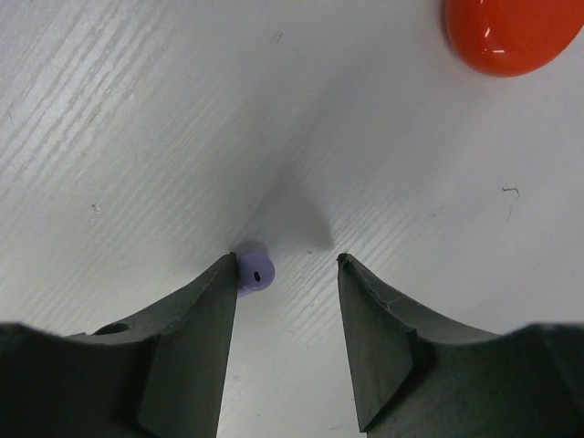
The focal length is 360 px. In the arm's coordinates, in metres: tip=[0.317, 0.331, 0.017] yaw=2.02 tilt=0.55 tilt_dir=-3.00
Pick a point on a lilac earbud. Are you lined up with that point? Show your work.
Lilac earbud: pixel (256, 269)
Going straight down, the gripper lands at: (285, 254)
Error right in the picture ≈ -0.013 m
Error up in the picture ≈ -0.004 m
Picture right, in the arm's axes = (cos(yaw), sin(yaw)) = (cos(2.02), sin(2.02)) = (-0.434, 0.901)
Picture up, in the arm's axes = (-sin(yaw), cos(yaw)) = (-0.901, -0.434)
Move = error right × picture right + error up × picture up = -0.013 × (-0.434, 0.901) + (-0.004) × (-0.901, -0.434) = (0.009, -0.010) m
Target = tip + move = (0.317, 0.331) + (0.009, -0.010) = (0.326, 0.321) m
Distance to move = √(0.009² + (-0.010)²) = 0.013 m
Lined up (within 0.02 m)? 0.013 < 0.02, so yes
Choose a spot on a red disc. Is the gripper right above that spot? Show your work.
Red disc: pixel (502, 36)
Going straight down, the gripper lands at: (285, 254)
Error right in the picture ≈ 0.069 m
Error up in the picture ≈ 0.084 m
Picture right, in the arm's axes = (cos(yaw), sin(yaw)) = (cos(2.02), sin(2.02)) = (-0.434, 0.901)
Picture up, in the arm's axes = (-sin(yaw), cos(yaw)) = (-0.901, -0.434)
Move = error right × picture right + error up × picture up = 0.069 × (-0.434, 0.901) + 0.084 × (-0.901, -0.434) = (-0.106, 0.026) m
Target = tip + move = (0.317, 0.331) + (-0.106, 0.026) = (0.211, 0.357) m
Distance to move = √((-0.106)² + 0.026²) = 0.109 m
Lined up (within 0.02 m)? 0.109 ≥ 0.02, so no
